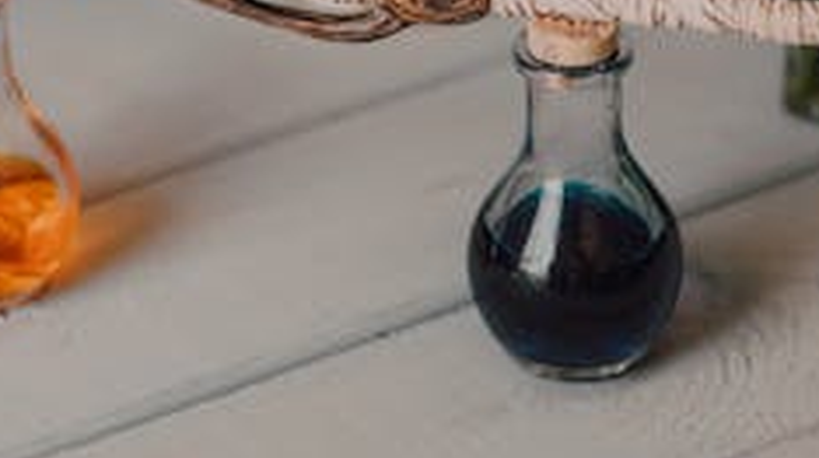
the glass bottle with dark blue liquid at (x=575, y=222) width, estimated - 4.8 centimeters
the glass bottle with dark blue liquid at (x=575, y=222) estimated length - 8.5 centimeters
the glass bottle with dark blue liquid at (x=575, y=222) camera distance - 100.9 centimeters
